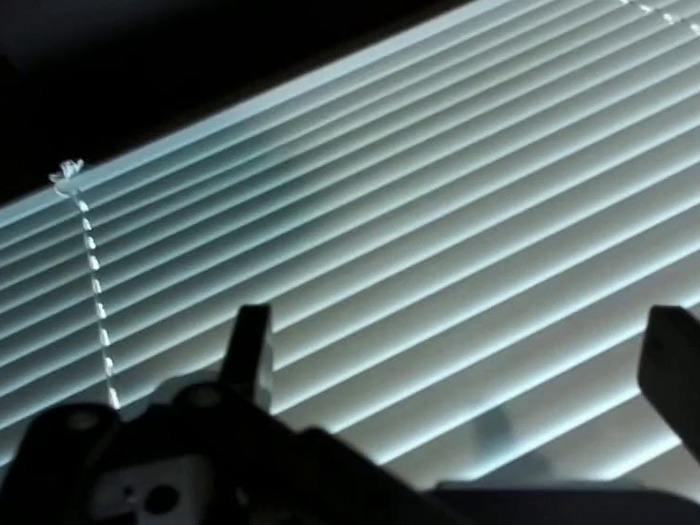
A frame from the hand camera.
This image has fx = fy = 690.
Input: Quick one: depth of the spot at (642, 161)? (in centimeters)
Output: approximately 39.5 centimeters
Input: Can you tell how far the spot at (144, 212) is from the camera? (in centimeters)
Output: approximately 48.0 centimeters
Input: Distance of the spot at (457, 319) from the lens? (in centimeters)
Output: approximately 34.5 centimeters
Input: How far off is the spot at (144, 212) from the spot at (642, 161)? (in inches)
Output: approximately 12.7 inches
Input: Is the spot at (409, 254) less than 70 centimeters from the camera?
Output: yep
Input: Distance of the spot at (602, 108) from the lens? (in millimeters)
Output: approximately 438 millimeters
